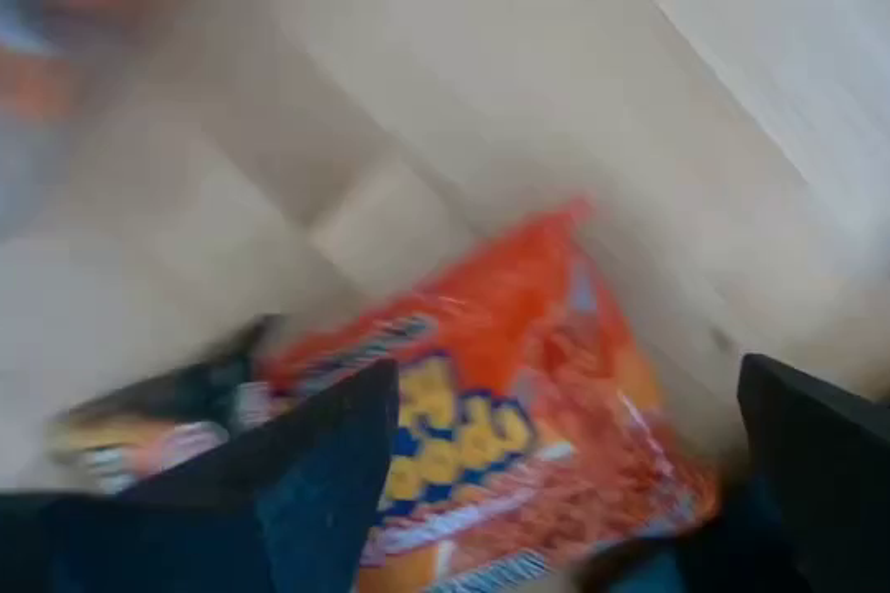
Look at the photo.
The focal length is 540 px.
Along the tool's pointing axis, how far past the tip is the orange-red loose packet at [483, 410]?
0.044 m
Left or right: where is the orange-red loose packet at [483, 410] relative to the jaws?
Left
